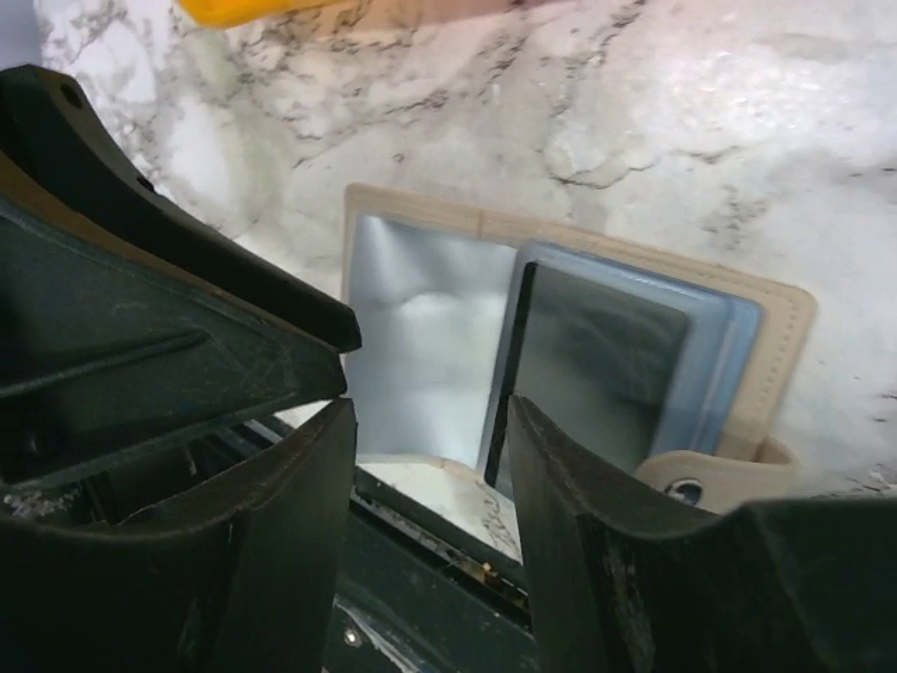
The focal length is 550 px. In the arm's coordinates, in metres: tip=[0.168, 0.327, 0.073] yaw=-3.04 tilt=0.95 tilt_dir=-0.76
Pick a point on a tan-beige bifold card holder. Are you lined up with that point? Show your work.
Tan-beige bifold card holder: at (655, 354)
Where the gripper would land if it went straight down: (525, 377)
Gap right in the picture ≈ 0.043 m
Gap up in the picture ≈ 0.014 m
Picture right, in the arm's axes = (cos(yaw), sin(yaw)) = (cos(-3.04), sin(-3.04)) = (-0.995, -0.101)
Picture up, in the arm's axes = (-sin(yaw), cos(yaw)) = (0.101, -0.995)
Move = gap right · picture right + gap up · picture up = 0.043 · (-0.995, -0.101) + 0.014 · (0.101, -0.995) = (-0.041, -0.018) m
Goal = tip + move = (0.168, 0.327) + (-0.041, -0.018) = (0.127, 0.309) m
Length of the move = √((-0.041)² + (-0.018)²) = 0.045 m
Lined up (within 0.02 m)? 0.045 ≥ 0.02, so no
